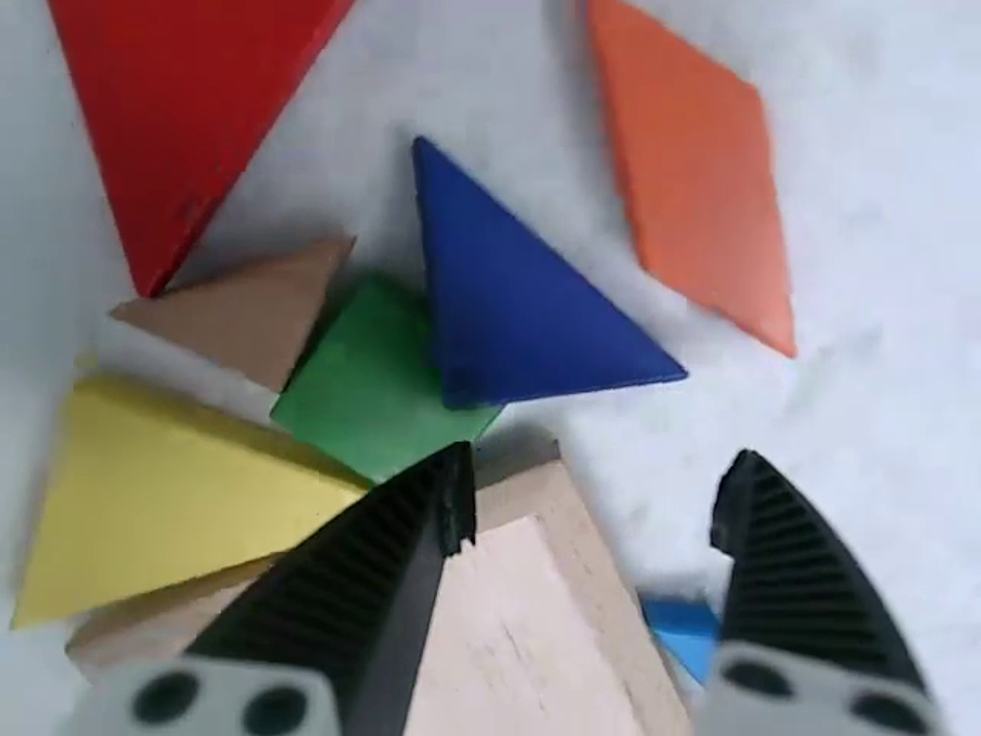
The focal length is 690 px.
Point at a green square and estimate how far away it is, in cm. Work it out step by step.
Position in the image: (368, 384)
Edge pixels: (314, 340), (477, 438)
Size in the image = sqrt((477 - 314)^2 + (438 - 340)^2) = 190 px
Physical size: about 3.6 cm
Depth = focal length * physical size / size in the image = 690 * 3.6 / 190 = 13.1 cm
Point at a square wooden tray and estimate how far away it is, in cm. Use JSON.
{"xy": [521, 614], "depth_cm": 15.8}
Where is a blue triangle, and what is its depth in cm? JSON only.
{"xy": [514, 307], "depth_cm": 12.3}
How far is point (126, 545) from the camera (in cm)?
14.4
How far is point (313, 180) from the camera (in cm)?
12.4
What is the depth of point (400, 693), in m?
0.096
